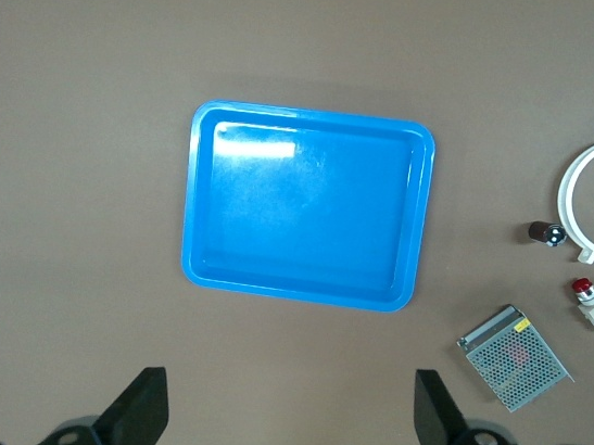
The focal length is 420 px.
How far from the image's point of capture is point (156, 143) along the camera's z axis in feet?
2.050

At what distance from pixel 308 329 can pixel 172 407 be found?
259 mm

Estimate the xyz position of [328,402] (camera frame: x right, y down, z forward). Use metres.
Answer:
(0.049, 0.279, 0.643)

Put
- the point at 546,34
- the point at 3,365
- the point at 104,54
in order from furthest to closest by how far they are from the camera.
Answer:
the point at 3,365 > the point at 104,54 > the point at 546,34

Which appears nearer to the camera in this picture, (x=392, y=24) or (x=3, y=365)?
(x=392, y=24)

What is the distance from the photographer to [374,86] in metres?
0.583

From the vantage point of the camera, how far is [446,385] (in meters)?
0.621

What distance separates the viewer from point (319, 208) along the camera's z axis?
611mm

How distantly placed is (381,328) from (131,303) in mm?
385

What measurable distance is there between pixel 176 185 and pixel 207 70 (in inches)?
6.70

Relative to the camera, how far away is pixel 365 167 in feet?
1.958

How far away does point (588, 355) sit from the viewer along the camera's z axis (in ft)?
1.946

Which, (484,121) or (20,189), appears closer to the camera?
(484,121)

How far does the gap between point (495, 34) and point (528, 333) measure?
0.412 metres

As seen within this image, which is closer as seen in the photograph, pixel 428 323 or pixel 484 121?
pixel 484 121

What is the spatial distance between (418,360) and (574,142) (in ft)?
1.254

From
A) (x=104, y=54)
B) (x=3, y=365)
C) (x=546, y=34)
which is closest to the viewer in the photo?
(x=546, y=34)

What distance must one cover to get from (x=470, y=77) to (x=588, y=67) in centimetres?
15.6

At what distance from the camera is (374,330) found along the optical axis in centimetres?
62.3

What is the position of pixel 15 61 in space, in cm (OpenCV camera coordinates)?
(-40.7, -23.4, 63.3)

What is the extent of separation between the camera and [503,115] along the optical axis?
0.569 metres

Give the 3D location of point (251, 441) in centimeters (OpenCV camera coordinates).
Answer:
(-7.3, 35.0, 66.4)

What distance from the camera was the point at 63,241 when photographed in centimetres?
65.8
